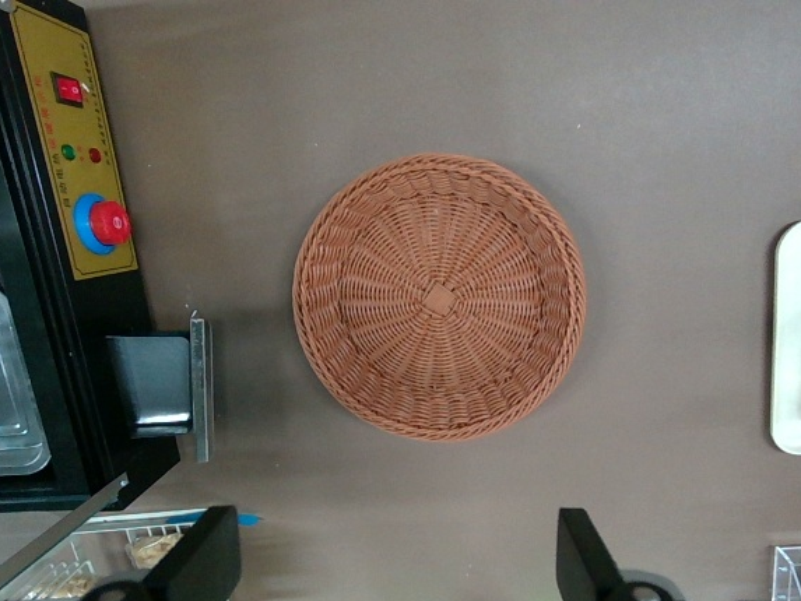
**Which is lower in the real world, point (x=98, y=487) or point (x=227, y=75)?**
Of point (x=98, y=487) and point (x=227, y=75), point (x=227, y=75) is lower.

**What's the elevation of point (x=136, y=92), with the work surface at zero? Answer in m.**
Point (x=136, y=92) is 0.000 metres above the work surface.

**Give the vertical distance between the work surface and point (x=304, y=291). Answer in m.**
Relative to the work surface, the height of point (x=304, y=291) is 0.054 metres.

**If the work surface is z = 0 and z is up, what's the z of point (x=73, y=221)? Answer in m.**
Measured up from the work surface, point (x=73, y=221) is at 0.103 metres.

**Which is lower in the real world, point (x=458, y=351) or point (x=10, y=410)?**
The one that's lower is point (x=458, y=351).

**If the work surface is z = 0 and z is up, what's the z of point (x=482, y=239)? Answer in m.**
Relative to the work surface, the height of point (x=482, y=239) is 0.017 metres.

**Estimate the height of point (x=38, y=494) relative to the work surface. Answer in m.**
Measured up from the work surface, point (x=38, y=494) is at 0.150 metres.

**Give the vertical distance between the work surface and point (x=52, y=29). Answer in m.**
Measured up from the work surface, point (x=52, y=29) is at 0.069 metres.

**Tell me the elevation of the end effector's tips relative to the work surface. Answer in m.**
To bring its tips level with the work surface, the hand must descend 0.443 metres.

